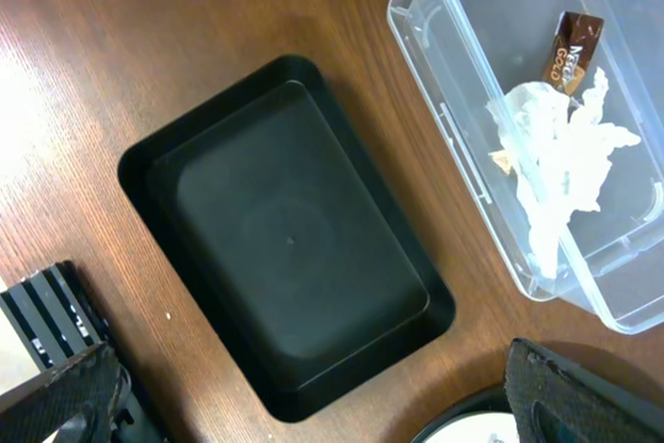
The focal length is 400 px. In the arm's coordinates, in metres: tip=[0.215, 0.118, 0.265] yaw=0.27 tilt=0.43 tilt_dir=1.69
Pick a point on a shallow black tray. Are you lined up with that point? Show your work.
Shallow black tray: pixel (289, 234)
Going straight down, the gripper lands at: (294, 249)
Gap right in the picture ≈ -0.005 m
Gap up in the picture ≈ 0.014 m
Picture right, in the arm's axes = (cos(yaw), sin(yaw)) = (cos(0.27), sin(0.27)) = (0.964, 0.267)
Picture up, in the arm's axes = (-sin(yaw), cos(yaw)) = (-0.267, 0.964)
Move = gap right × picture right + gap up × picture up = -0.005 × (0.964, 0.267) + 0.014 × (-0.267, 0.964) = (-0.009, 0.012) m
Target = tip + move = (0.215, 0.118) + (-0.009, 0.012) = (0.206, 0.130) m
Length of the move = √((-0.009)² + 0.012²) = 0.015 m
Lined up (within 0.02 m)? 0.015 < 0.02, so yes
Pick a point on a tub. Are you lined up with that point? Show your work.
Tub: pixel (461, 135)
Going straight down, the gripper lands at: (294, 249)
Gap right in the picture ≈ 0.154 m
Gap up in the picture ≈ 0.107 m
Picture right, in the arm's axes = (cos(yaw), sin(yaw)) = (cos(0.27), sin(0.27)) = (0.964, 0.267)
Picture up, in the arm's axes = (-sin(yaw), cos(yaw)) = (-0.267, 0.964)
Move = gap right × picture right + gap up × picture up = 0.154 × (0.964, 0.267) + 0.107 × (-0.267, 0.964) = (0.120, 0.144) m
Target = tip + move = (0.215, 0.118) + (0.120, 0.144) = (0.335, 0.262) m
Length of the move = √(0.120² + 0.144²) = 0.187 m
Lined up (within 0.02 m)? 0.187 ≥ 0.02, so no
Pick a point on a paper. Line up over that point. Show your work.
Paper: pixel (555, 147)
Going straight down, the gripper lands at: (294, 249)
Gap right in the picture ≈ 0.218 m
Gap up in the picture ≈ 0.092 m
Picture right, in the arm's axes = (cos(yaw), sin(yaw)) = (cos(0.27), sin(0.27)) = (0.964, 0.267)
Picture up, in the arm's axes = (-sin(yaw), cos(yaw)) = (-0.267, 0.964)
Move = gap right × picture right + gap up × picture up = 0.218 × (0.964, 0.267) + 0.092 × (-0.267, 0.964) = (0.186, 0.147) m
Target = tip + move = (0.215, 0.118) + (0.186, 0.147) = (0.401, 0.265) m
Length of the move = √(0.186² + 0.147²) = 0.237 m
Lined up before moving (within 0.02 m)? 0.237 ≥ 0.02, so no
